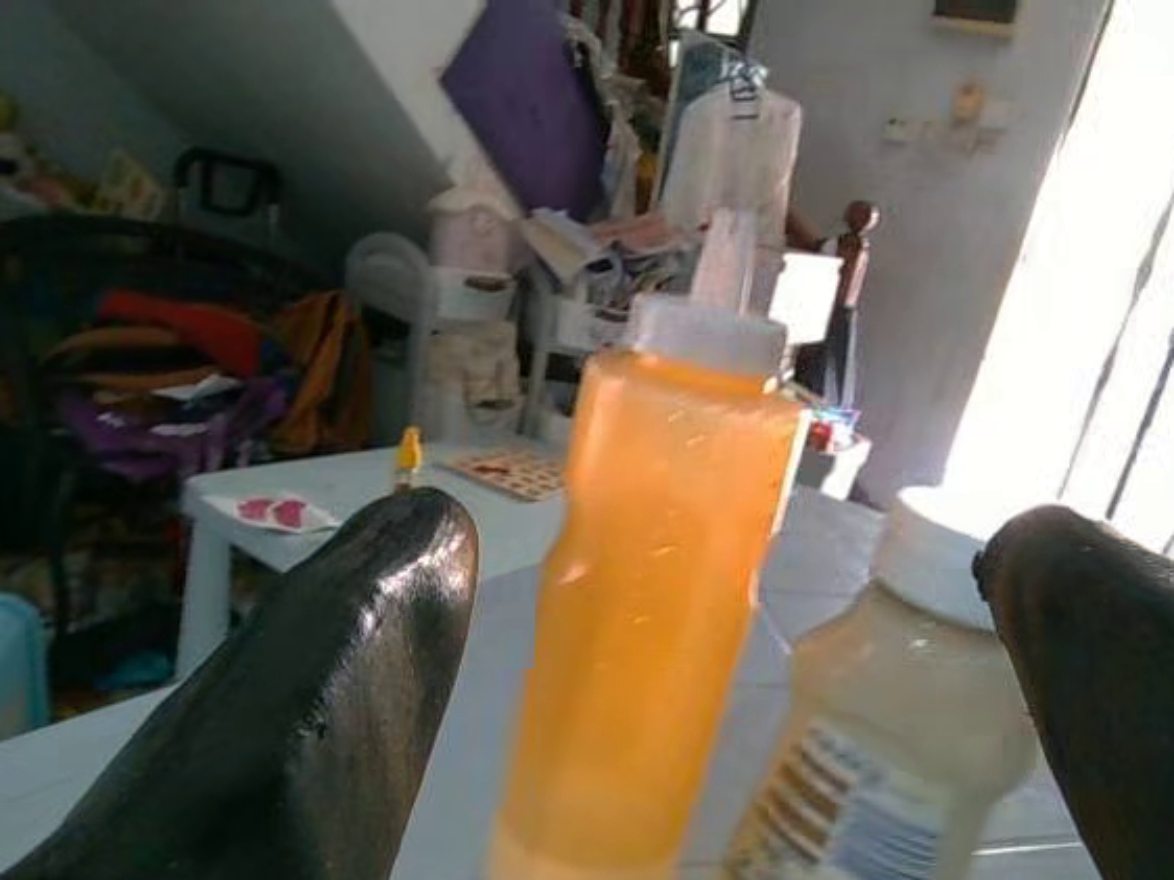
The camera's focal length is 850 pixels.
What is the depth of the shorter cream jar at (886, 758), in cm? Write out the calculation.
Physical size ≈ 5.3 cm
Endpoints: (784, 724), (1000, 797)
Apparent size = √((1000 − 784)² + (797 − 724)²) = 228 px
Distance from the camera = focal length × physical size ÷ apparent size = 850 × 5.3 ÷ 228 = 19.8 cm
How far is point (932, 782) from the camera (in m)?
0.177
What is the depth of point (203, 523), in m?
1.142
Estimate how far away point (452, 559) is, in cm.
8.9
